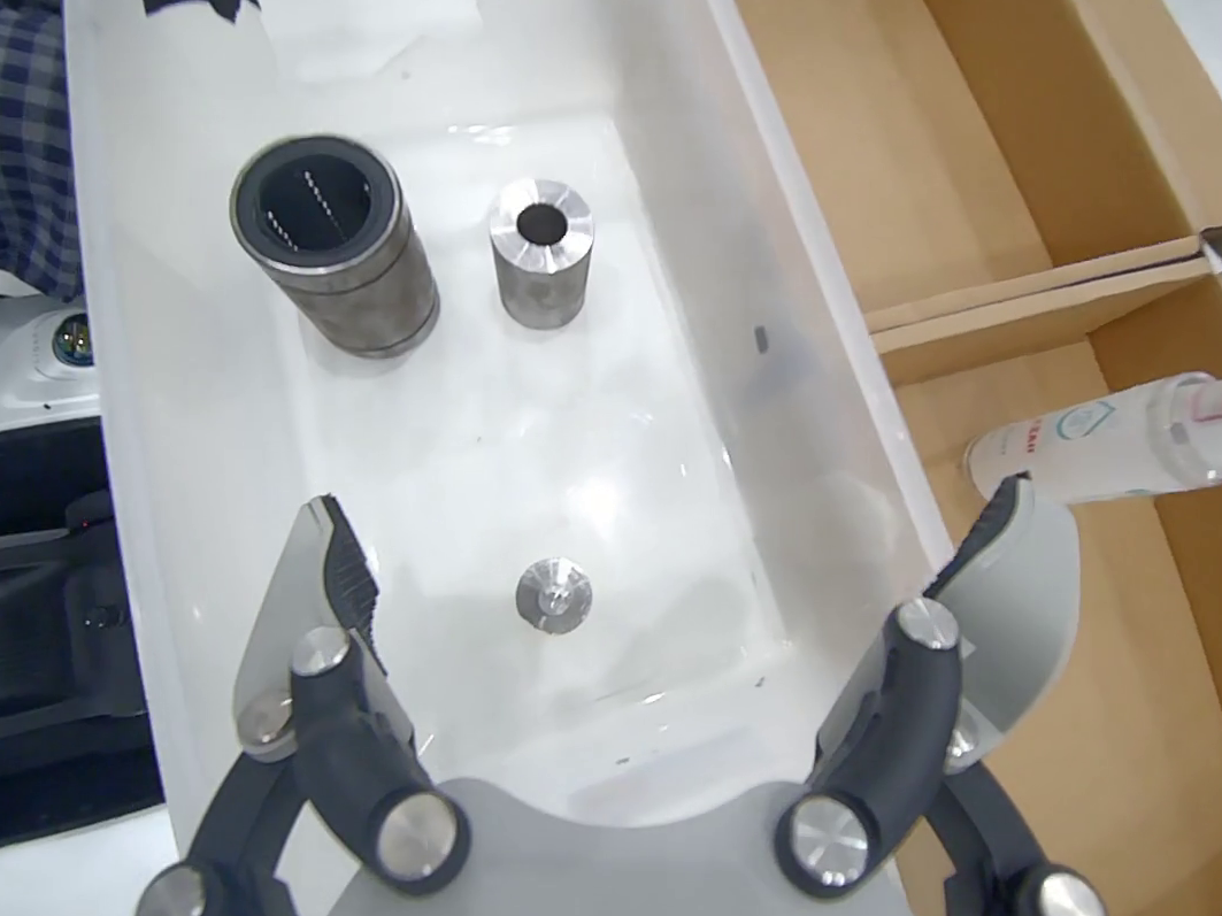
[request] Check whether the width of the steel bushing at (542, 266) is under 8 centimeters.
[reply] yes
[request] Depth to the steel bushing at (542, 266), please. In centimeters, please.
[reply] 19.4 centimeters
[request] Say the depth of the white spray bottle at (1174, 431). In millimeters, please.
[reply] 167 millimeters
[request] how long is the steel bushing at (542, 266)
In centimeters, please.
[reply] 5.9 centimeters
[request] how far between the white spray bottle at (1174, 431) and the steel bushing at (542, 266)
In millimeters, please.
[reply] 218 millimeters
